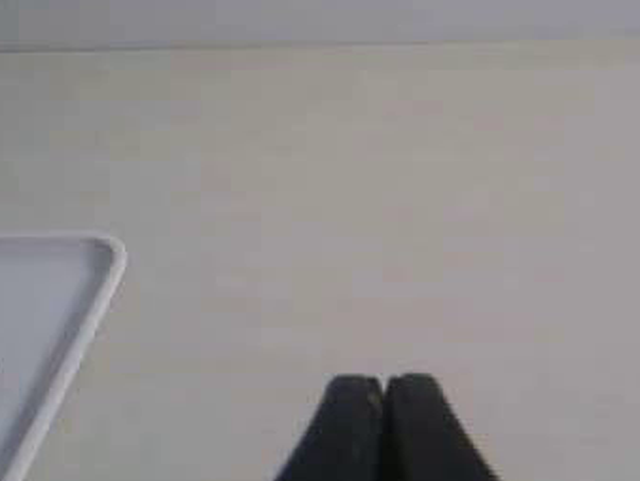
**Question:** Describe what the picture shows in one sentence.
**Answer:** A dark two-fingered gripper is above a pale, mostly bare surface, with part of a white tray with a raised rim at the left.

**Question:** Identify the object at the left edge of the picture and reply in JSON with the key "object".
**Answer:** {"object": "white tray"}

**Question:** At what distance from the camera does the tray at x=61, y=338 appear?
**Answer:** 0.439 metres

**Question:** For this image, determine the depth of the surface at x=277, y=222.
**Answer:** 0.508 metres

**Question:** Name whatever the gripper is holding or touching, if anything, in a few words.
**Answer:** Nothing, it's empty.

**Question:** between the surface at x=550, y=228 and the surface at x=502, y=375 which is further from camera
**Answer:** the surface at x=550, y=228

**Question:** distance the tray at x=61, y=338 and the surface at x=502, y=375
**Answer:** 0.200 metres

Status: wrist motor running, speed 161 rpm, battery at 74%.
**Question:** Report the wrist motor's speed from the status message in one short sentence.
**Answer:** The wrist motor's speed is 161 rpm.

